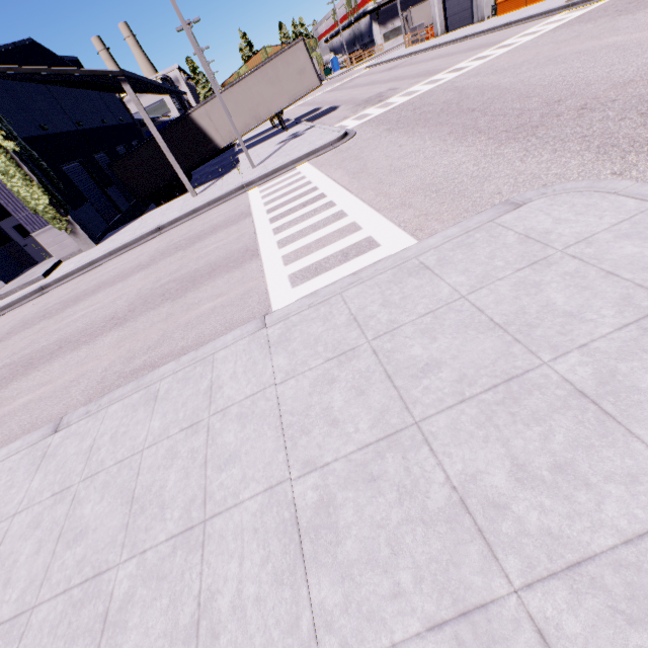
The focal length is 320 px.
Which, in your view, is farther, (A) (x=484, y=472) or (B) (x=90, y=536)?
(B) (x=90, y=536)

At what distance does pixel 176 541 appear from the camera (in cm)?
290

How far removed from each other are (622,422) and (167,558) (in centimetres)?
377

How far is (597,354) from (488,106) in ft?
35.0

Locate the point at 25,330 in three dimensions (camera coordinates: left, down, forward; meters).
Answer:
(10.02, 0.22, 10.89)

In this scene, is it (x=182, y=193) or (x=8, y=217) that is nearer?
(x=8, y=217)

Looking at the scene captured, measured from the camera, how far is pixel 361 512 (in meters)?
2.51

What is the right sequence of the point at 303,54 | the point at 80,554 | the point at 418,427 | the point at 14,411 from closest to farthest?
1. the point at 418,427
2. the point at 80,554
3. the point at 14,411
4. the point at 303,54

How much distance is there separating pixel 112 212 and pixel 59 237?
537cm

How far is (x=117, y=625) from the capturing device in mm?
2559

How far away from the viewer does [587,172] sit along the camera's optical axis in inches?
211

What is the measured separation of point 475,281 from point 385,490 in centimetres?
270

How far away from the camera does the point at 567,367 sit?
2764mm

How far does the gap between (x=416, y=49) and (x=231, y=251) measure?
40.0 metres

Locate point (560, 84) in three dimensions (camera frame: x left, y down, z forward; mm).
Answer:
(-6710, -6796, 9195)

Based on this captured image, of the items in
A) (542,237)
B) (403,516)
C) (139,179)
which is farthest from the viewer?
(139,179)

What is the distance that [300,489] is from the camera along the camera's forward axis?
2.84 metres

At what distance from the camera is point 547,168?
594cm

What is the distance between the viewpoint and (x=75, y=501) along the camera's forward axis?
373 cm

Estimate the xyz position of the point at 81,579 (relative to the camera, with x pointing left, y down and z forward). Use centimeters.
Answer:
(222, 234, 297)

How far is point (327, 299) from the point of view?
4.93 metres

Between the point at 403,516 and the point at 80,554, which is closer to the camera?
the point at 403,516

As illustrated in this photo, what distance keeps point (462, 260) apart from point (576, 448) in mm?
2729
